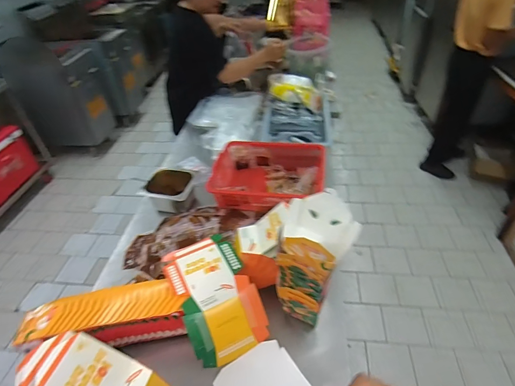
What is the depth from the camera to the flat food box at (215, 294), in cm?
79.2
